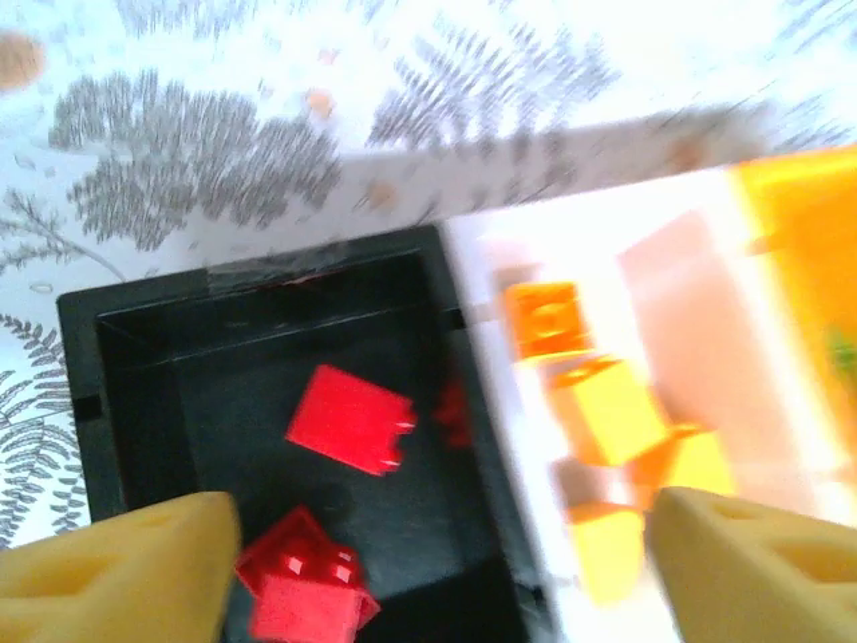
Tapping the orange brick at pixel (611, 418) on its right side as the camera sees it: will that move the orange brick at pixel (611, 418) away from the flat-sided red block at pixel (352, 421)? no
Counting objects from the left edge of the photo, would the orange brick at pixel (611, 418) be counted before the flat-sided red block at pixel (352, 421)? no
